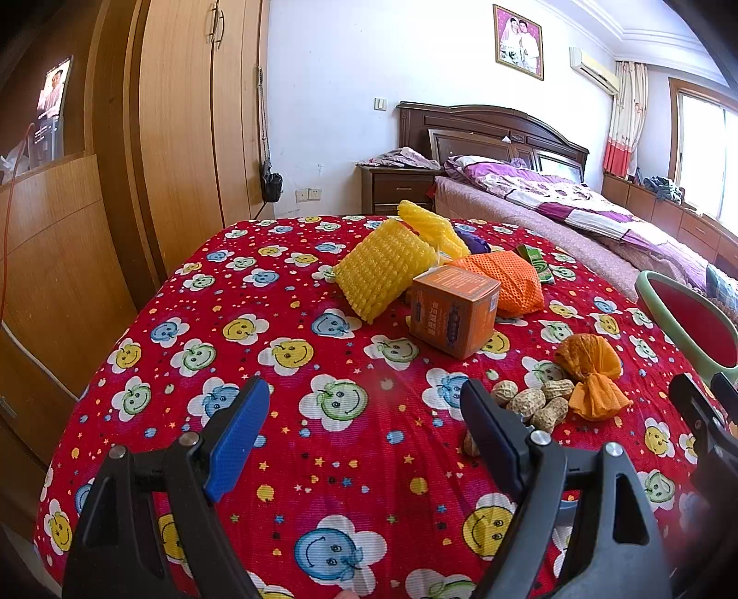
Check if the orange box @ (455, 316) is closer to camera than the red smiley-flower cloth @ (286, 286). Yep
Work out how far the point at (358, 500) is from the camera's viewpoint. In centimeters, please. 10.5
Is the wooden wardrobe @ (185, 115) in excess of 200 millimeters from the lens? Yep
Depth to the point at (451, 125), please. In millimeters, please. 1713
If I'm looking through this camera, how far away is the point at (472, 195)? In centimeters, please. 132.0
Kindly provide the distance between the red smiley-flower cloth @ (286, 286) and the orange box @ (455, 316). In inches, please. 6.5
